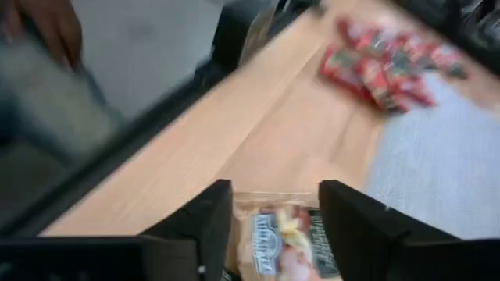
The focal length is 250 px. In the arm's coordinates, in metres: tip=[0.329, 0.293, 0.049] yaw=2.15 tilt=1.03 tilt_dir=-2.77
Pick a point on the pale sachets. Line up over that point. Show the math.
Pale sachets: pixel (283, 243)
Spot straight below the gripper: (244, 217)
Gap right in the image ≈ 0.023 m
Gap up in the image ≈ -0.012 m
Image right, in the arm's axes = (cos(yaw), sin(yaw)) = (cos(2.15), sin(2.15)) = (-0.547, 0.837)
Image up, in the arm's axes = (-sin(yaw), cos(yaw)) = (-0.837, -0.547)
Move = gap right × image right + gap up × image up = 0.023 × (-0.547, 0.837) + (-0.012) × (-0.837, -0.547) = (-0.003, 0.026) m
Goal = tip + move = (0.329, 0.293) + (-0.003, 0.026) = (0.326, 0.319) m
Distance to move = √((-0.003)² + 0.026²) = 0.026 m
Lined up before moving (within 0.02 m)? 0.026 ≥ 0.02, so no
